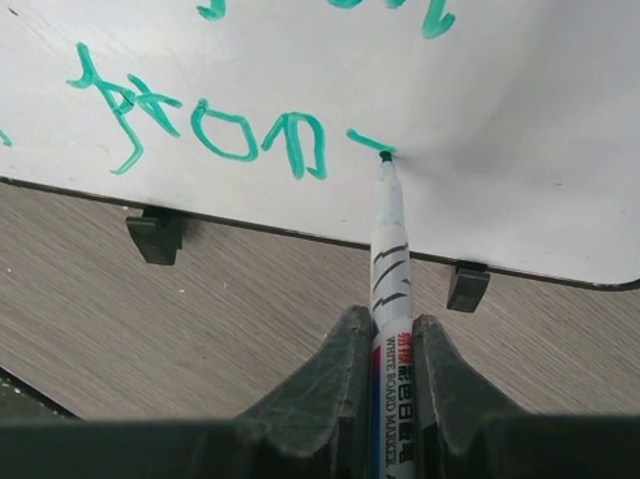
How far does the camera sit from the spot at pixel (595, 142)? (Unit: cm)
14.1 cm
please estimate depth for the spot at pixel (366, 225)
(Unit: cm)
22.3 cm
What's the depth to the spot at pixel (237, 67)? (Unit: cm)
15.4 cm
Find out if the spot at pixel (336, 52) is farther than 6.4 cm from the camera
yes
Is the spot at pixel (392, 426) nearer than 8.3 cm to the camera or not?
no
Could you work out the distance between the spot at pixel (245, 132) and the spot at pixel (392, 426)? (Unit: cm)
11.1 cm
